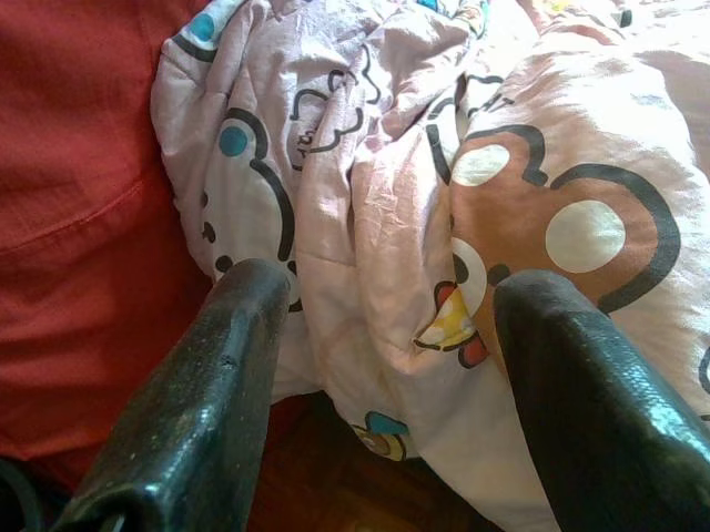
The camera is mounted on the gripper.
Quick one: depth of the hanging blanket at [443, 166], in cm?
35.2
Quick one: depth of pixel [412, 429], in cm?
35.5
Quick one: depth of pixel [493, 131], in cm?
34.1
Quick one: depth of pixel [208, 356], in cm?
6.3
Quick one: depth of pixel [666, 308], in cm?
21.9
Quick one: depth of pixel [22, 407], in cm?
39.2
